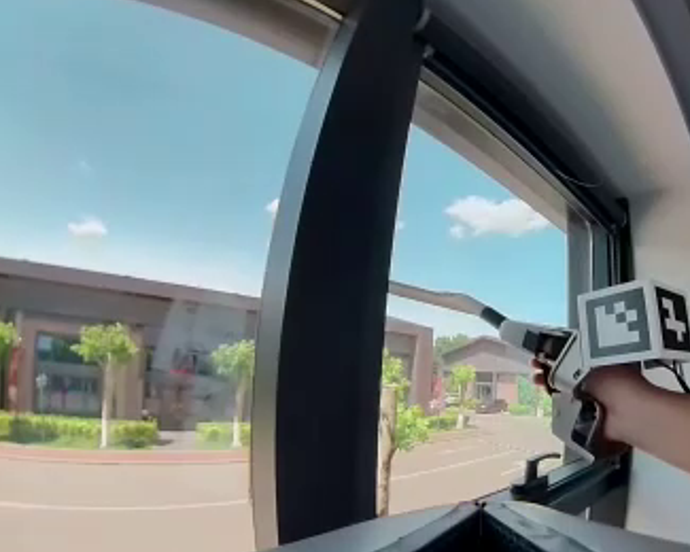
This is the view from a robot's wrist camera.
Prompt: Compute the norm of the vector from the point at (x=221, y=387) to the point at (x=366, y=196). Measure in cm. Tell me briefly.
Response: Measured point to point, the point at (x=221, y=387) and the point at (x=366, y=196) are 25.8 cm apart.

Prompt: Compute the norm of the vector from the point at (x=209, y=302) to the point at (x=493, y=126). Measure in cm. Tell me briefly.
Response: Measured point to point, the point at (x=209, y=302) and the point at (x=493, y=126) are 56.2 cm apart.

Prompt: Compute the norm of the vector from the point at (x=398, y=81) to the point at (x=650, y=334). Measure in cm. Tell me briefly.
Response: Measured point to point, the point at (x=398, y=81) and the point at (x=650, y=334) are 42.2 cm apart.

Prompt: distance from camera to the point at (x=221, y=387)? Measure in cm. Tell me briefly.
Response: Seen from the camera, the point at (x=221, y=387) lies at a depth of 36.1 cm.

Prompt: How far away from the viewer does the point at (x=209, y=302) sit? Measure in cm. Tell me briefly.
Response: The point at (x=209, y=302) lies at roughly 37.6 cm from the camera.

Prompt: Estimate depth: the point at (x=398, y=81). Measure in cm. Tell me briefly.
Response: The point at (x=398, y=81) sits 41.5 cm from the camera.

